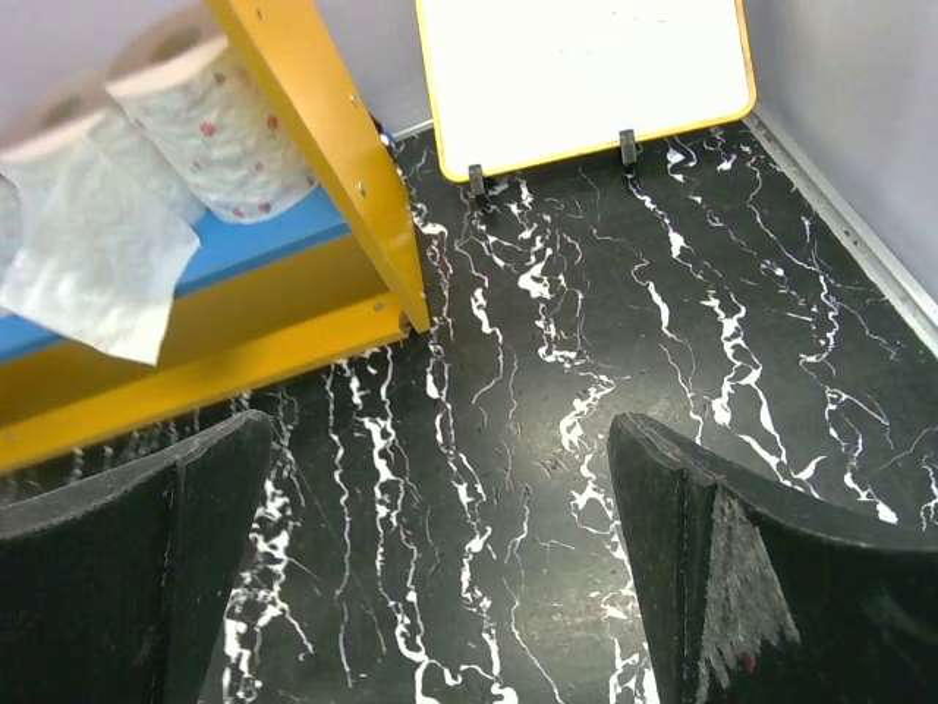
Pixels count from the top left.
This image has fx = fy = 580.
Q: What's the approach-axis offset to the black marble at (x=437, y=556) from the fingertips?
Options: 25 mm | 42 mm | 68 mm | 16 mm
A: 68 mm
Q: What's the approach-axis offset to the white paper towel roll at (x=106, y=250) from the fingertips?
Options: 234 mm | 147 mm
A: 234 mm
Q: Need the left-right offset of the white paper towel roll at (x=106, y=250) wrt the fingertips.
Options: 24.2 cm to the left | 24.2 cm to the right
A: 24.2 cm to the left
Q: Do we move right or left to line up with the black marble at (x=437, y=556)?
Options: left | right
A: left
